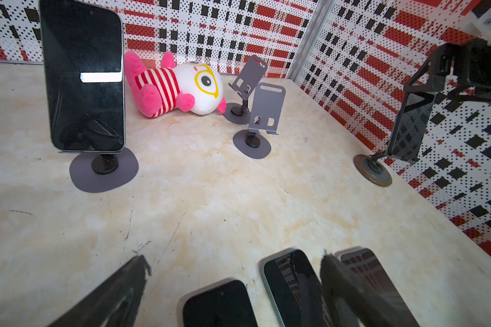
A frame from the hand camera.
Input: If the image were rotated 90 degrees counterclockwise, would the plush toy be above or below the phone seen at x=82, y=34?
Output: Above
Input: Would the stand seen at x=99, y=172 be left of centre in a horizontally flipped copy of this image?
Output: No
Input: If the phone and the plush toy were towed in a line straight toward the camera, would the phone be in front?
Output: Yes
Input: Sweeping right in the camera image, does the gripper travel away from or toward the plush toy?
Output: Away from
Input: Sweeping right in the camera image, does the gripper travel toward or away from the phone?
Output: Away from
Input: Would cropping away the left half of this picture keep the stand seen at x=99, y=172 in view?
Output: No
